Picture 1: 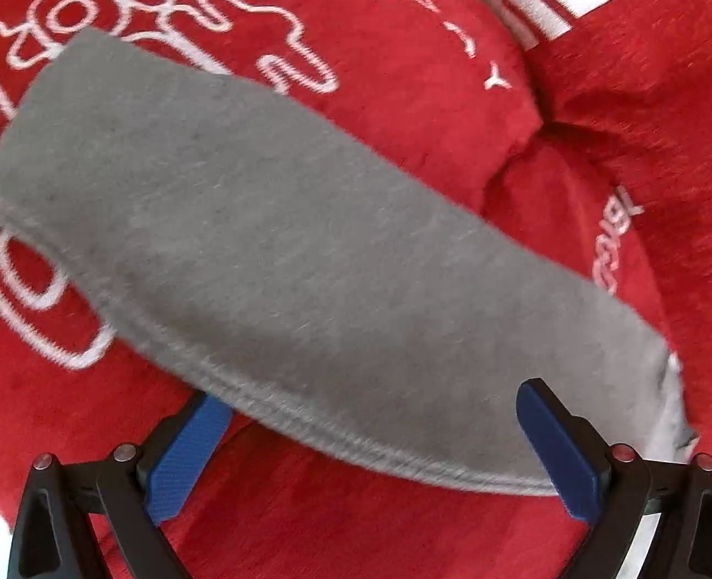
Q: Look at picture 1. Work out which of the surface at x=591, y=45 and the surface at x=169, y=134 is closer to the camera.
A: The surface at x=169, y=134.
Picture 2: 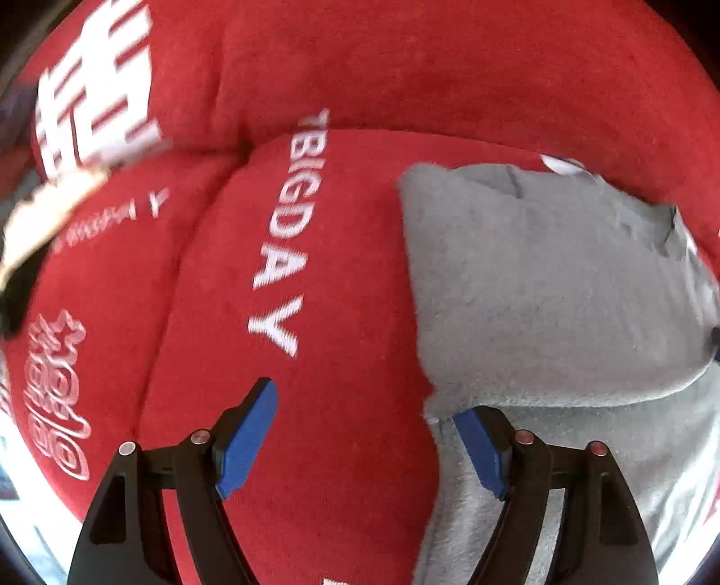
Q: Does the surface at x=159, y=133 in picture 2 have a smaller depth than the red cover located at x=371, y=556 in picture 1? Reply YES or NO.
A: NO.
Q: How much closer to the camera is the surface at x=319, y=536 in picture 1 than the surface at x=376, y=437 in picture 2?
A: 24 mm.
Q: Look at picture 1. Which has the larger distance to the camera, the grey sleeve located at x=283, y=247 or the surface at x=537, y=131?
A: The surface at x=537, y=131.
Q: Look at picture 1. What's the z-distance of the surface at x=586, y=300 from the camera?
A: 172 mm.
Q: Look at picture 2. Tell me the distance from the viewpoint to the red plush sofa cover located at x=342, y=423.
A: 121 mm.
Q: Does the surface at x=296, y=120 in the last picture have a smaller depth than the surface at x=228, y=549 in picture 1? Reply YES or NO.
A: NO.
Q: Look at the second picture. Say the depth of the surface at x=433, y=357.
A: 112 mm.
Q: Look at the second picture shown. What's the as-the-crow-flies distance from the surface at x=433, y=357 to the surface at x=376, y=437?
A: 45 mm.
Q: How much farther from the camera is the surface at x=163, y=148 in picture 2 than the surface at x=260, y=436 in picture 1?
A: 125 mm.
